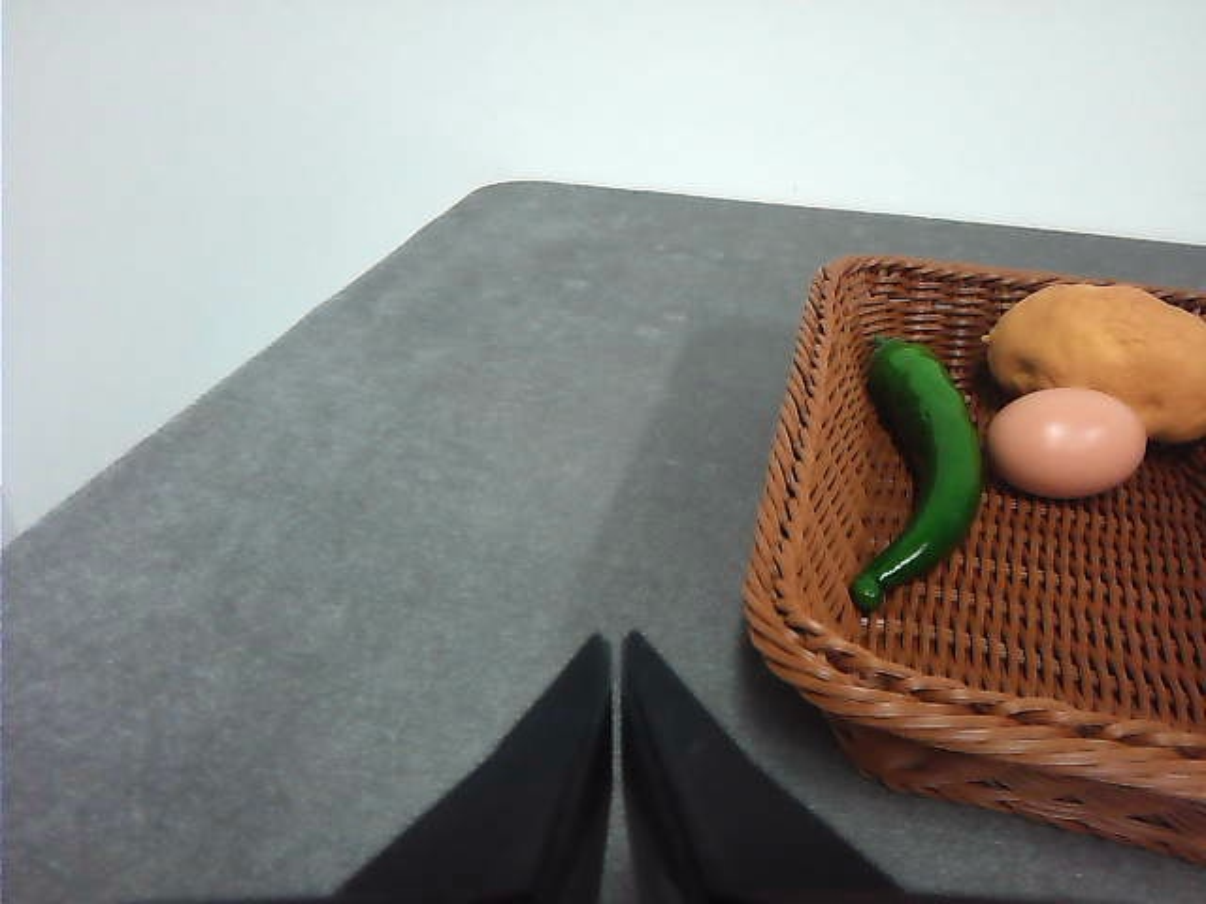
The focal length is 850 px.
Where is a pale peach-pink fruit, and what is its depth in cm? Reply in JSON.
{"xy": [1065, 441], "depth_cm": 32.4}
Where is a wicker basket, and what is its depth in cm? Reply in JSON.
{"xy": [809, 565], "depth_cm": 24.7}
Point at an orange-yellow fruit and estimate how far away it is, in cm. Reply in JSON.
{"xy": [1105, 355], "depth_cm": 35.0}
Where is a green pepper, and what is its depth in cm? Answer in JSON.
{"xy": [928, 462], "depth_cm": 32.8}
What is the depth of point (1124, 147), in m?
0.64
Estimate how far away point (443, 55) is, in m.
0.69
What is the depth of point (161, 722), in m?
0.25
